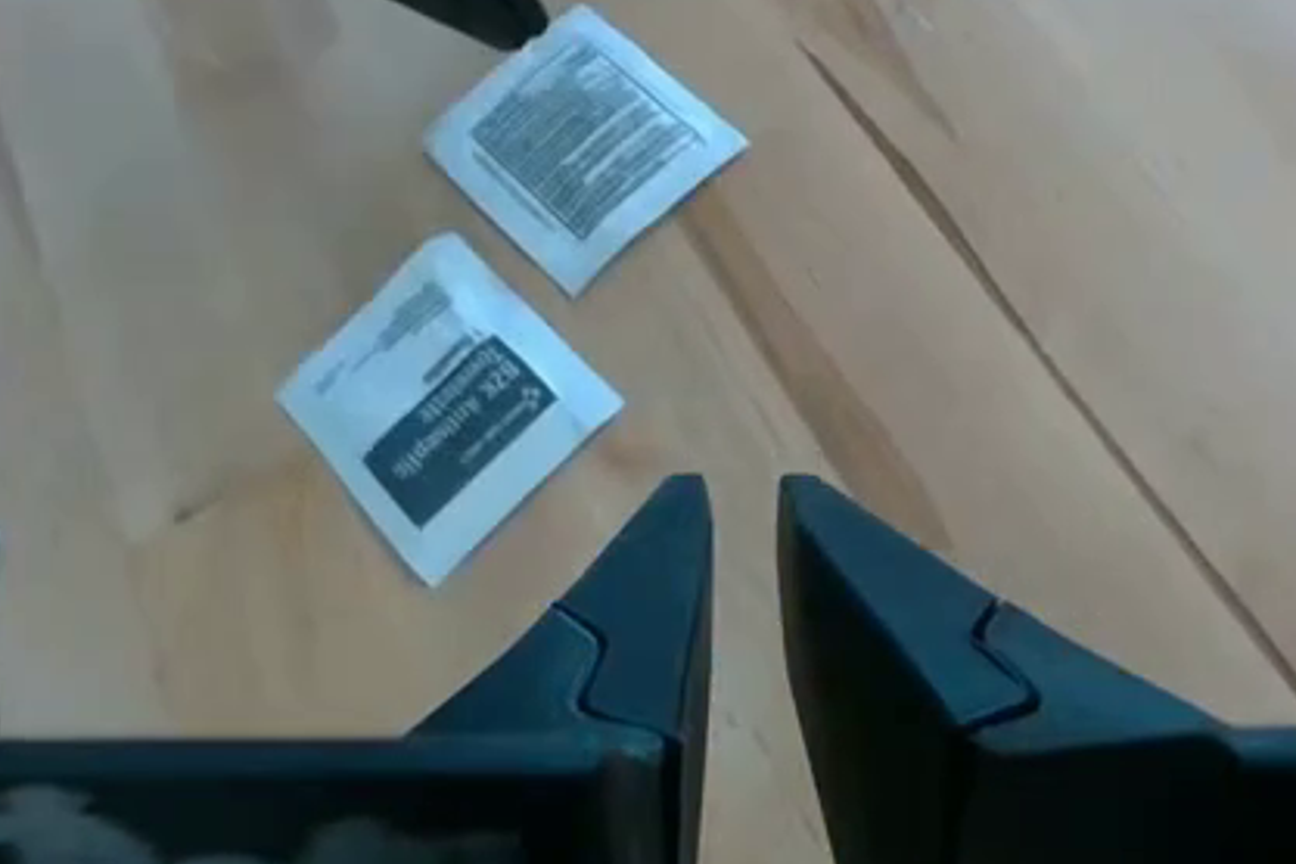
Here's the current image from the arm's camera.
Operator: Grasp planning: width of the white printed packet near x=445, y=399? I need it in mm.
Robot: 51 millimetres
